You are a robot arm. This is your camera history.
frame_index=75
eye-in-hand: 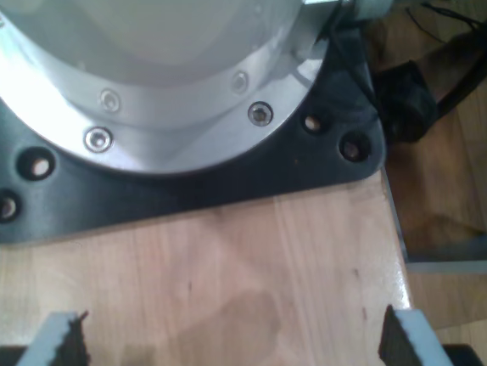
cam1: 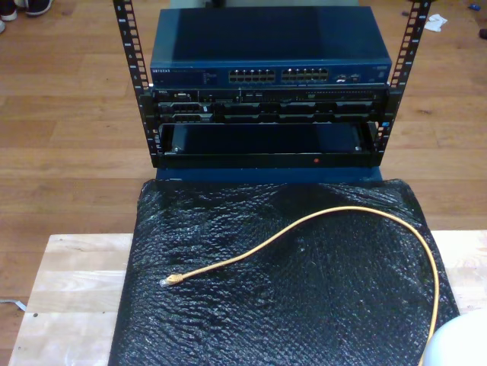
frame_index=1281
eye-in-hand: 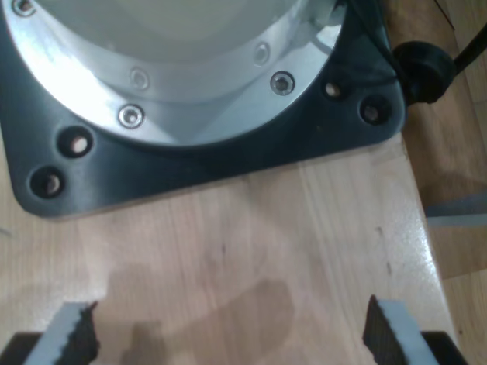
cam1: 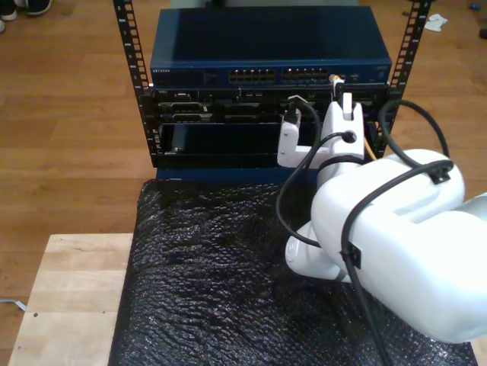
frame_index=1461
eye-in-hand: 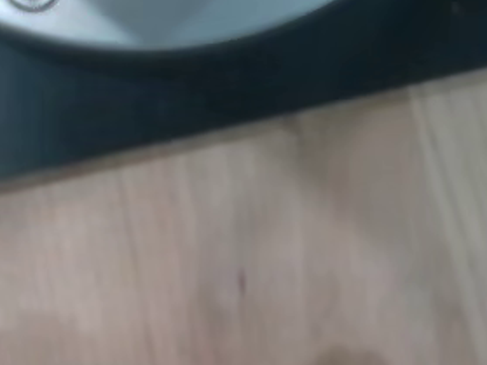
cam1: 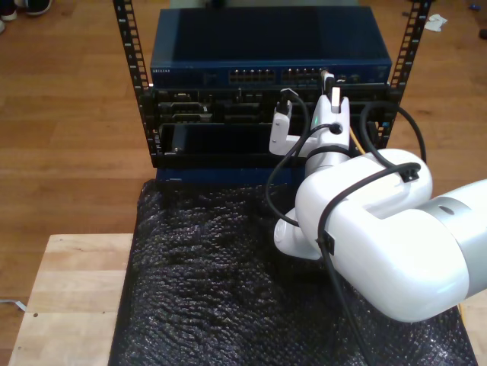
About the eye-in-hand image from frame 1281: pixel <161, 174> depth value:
18 cm
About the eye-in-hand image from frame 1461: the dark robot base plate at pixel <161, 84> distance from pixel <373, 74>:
4 cm
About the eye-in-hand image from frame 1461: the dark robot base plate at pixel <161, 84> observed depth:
18 cm
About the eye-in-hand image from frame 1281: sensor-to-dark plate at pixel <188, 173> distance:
18 cm
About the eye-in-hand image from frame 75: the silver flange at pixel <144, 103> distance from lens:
16 cm
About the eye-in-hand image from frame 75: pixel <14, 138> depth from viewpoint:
18 cm
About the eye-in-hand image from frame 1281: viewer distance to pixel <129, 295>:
17 cm
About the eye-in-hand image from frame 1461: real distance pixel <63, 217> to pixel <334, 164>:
5 cm
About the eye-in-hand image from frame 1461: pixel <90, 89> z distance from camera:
18 cm
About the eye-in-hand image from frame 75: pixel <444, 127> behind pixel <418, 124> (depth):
90 cm
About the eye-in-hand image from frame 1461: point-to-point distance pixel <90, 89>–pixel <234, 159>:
3 cm
